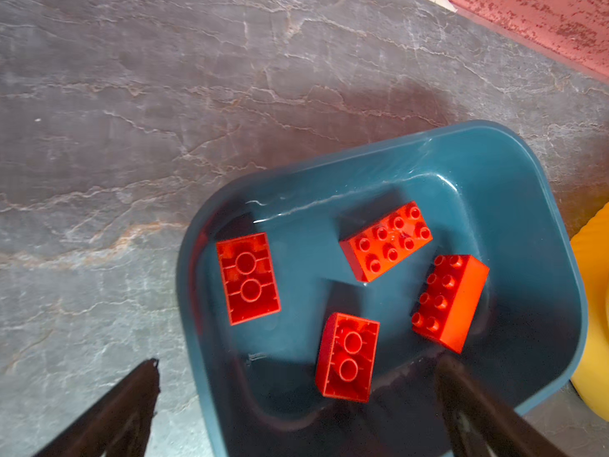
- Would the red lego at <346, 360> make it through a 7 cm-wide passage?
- yes
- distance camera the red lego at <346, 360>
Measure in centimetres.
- 18.4 cm
